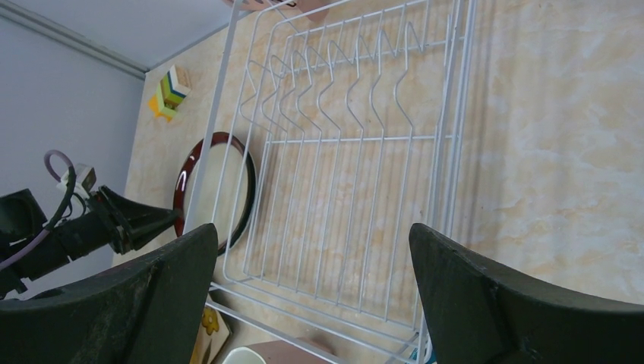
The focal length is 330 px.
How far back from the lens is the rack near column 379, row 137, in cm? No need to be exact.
About 40 cm
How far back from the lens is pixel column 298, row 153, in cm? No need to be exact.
About 48 cm
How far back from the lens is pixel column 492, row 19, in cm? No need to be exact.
About 35 cm
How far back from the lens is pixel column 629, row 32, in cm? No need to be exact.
About 28 cm
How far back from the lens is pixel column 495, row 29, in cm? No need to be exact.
About 35 cm
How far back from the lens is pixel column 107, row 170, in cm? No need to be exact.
About 81 cm
